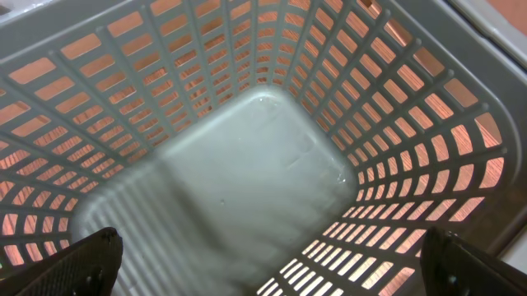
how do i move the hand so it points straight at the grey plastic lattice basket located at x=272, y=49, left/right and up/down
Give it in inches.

right: 0.4, up: 1.4

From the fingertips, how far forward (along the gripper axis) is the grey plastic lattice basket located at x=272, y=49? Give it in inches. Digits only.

11.5

